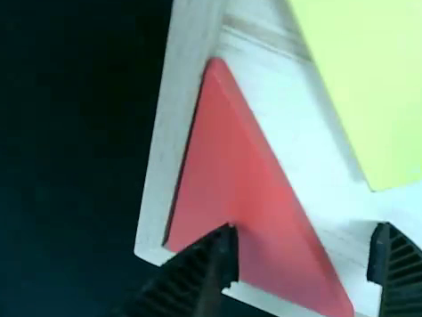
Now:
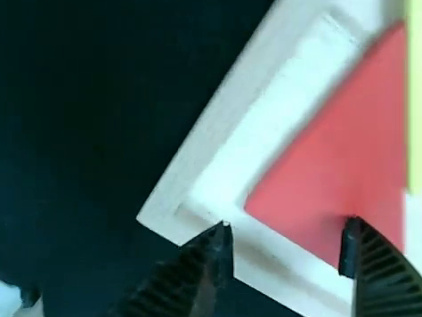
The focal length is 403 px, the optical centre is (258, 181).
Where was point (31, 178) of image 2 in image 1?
out of view
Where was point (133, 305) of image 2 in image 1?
on the gripper
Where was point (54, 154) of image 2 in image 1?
out of view
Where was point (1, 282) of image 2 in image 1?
out of view
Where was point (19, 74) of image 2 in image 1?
out of view
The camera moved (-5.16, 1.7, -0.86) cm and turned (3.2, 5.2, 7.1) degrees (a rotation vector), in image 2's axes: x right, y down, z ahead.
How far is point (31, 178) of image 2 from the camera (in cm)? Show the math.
Same point in image 1: out of view, so can't triangulate
Depth by eye: about 14.1 cm
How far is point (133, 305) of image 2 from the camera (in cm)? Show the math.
Same point in image 1: it moves with the camera, so can't triangulate
Depth by eye: about 9.5 cm
